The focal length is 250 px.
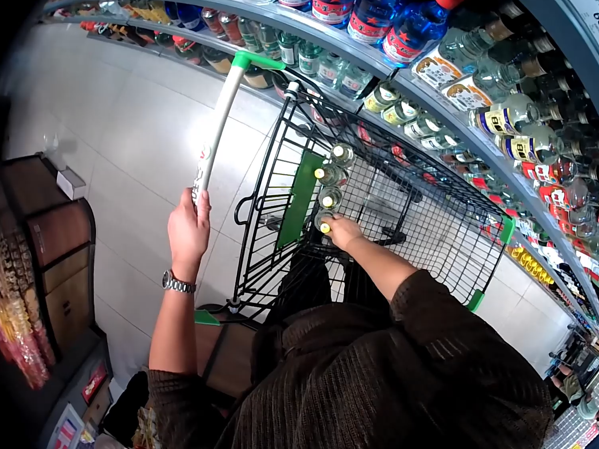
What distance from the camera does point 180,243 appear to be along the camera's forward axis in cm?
37.3

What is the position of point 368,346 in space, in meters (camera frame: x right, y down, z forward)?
(0.085, 0.163, 0.286)

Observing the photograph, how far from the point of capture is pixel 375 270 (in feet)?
1.575

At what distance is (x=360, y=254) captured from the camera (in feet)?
1.830

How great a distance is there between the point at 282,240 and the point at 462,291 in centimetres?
70.6

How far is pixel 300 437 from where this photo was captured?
0.174m

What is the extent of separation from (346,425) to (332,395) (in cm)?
5.1

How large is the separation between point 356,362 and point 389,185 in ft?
2.679

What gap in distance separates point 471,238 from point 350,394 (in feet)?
2.845

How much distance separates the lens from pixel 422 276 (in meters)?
0.367

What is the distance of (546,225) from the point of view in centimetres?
48.0

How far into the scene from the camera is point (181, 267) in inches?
14.42

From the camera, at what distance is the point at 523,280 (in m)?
1.774

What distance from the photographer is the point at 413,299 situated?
12.82 inches

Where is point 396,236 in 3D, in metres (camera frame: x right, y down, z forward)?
(0.406, 0.052, 0.978)

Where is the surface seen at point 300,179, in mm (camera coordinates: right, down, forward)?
(2, -117, 639)

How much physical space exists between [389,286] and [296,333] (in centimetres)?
22.3
